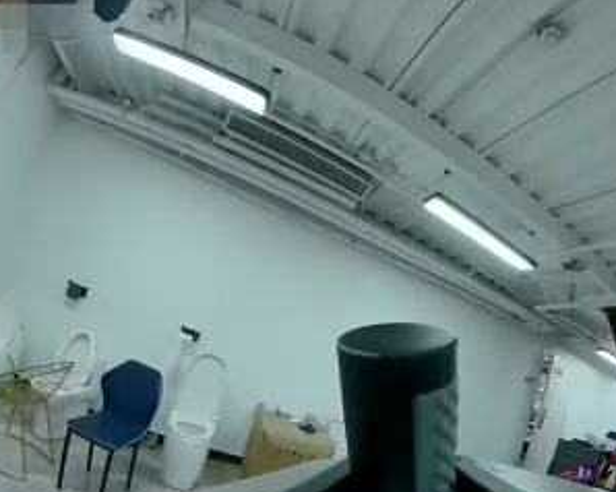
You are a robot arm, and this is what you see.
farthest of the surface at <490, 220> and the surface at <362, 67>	the surface at <490, 220>
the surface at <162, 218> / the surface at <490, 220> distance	3.1 m
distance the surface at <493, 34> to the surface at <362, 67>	0.8 m
